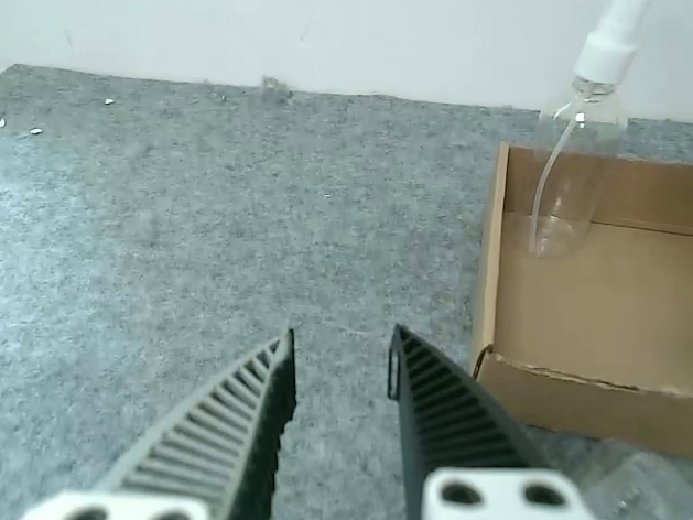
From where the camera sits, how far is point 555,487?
7.3 cm

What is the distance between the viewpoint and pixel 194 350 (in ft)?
0.839

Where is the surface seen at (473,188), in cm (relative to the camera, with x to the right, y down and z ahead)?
(9.1, -5.1, 35.8)

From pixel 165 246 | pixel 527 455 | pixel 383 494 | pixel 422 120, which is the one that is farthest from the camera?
pixel 422 120

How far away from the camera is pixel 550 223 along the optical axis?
0.301m

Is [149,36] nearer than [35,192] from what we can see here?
No

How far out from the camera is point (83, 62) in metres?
0.512

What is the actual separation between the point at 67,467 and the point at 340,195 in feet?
0.721

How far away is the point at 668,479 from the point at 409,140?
0.287 metres

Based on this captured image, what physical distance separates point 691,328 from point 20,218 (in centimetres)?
41.2

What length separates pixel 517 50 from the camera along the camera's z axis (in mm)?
420

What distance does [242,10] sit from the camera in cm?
44.4

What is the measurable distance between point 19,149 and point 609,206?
1.395ft

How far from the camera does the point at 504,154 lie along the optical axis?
303mm

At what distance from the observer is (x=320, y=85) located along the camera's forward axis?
19.09 inches

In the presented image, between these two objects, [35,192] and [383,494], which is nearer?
[383,494]

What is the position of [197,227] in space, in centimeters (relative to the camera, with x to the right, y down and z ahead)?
(-9.5, -2.1, 31.8)

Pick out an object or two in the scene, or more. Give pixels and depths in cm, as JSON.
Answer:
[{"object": "cardboard box", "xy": [592, 326], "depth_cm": 26.7}]
